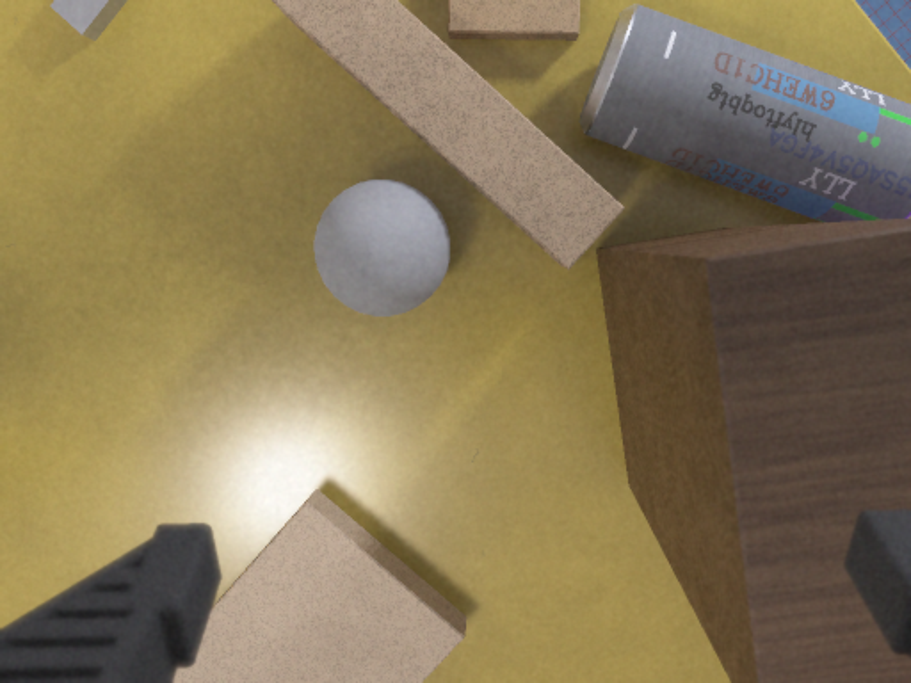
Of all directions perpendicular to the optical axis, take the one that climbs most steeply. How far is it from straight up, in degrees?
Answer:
82 deg.
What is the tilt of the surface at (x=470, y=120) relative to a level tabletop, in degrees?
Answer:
0 deg.
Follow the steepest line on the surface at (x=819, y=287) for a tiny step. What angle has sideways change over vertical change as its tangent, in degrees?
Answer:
90 deg.
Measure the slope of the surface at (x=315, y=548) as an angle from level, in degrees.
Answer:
0 deg.
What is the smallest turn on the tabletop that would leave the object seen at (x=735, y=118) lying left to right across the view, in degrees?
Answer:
20 deg.
